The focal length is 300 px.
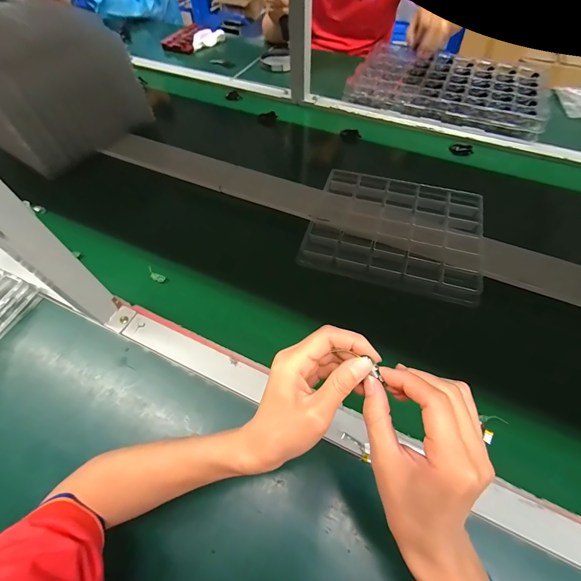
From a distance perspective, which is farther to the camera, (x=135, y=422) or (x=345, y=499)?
(x=135, y=422)

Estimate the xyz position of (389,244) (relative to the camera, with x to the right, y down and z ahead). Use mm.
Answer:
(169, -79, 516)

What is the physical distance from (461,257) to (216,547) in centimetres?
51.6

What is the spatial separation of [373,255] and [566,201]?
0.87 metres

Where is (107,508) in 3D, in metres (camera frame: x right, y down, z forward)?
(-0.169, 0.201, 0.279)

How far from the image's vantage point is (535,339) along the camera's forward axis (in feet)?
2.86

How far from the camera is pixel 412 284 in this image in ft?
1.62

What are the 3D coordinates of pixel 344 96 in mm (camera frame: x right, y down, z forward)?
(139, -502, 784)

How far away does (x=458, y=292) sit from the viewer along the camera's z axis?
18.89 inches

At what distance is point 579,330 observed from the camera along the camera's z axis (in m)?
0.78

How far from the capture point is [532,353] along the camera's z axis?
878mm

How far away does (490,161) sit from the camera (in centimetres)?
67.6

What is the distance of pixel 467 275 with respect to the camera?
0.47 m

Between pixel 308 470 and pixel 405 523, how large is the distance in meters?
0.20

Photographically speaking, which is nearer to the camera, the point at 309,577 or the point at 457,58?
the point at 309,577

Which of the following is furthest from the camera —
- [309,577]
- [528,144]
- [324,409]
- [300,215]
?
[528,144]

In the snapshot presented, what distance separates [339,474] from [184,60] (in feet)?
4.03

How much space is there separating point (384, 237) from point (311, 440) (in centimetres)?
39.4

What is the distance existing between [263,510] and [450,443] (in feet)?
0.89

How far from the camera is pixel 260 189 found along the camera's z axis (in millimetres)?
628

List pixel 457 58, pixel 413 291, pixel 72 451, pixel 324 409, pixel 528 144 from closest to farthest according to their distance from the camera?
pixel 324 409
pixel 72 451
pixel 413 291
pixel 528 144
pixel 457 58

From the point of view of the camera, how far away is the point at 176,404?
1.332ft

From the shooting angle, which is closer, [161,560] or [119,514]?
[119,514]
